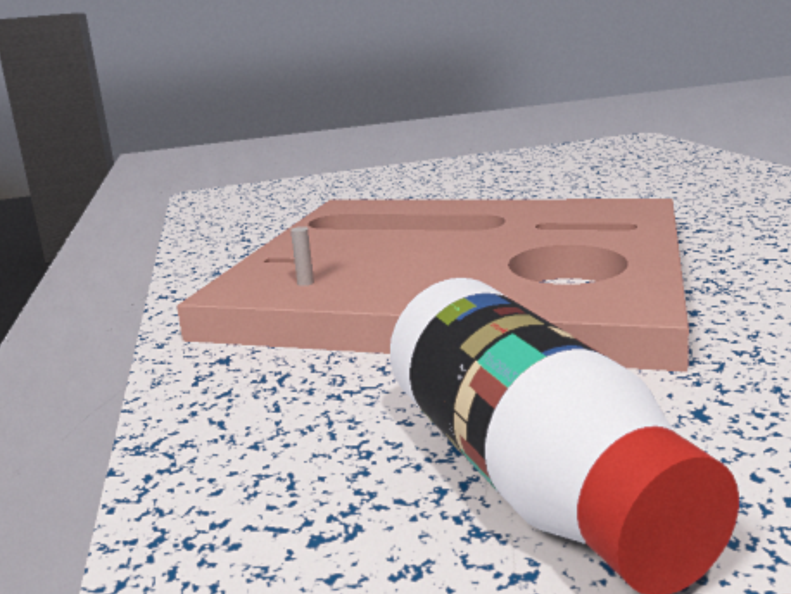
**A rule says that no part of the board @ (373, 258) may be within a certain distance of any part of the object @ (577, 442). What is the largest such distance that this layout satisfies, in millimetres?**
19

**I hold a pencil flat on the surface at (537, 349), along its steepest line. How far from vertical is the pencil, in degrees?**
82

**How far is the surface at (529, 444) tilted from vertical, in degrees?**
26

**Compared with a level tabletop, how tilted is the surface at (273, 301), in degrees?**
2

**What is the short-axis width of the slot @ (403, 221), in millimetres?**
27

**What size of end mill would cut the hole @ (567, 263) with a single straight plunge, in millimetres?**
48

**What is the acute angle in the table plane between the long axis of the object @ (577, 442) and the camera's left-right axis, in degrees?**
67

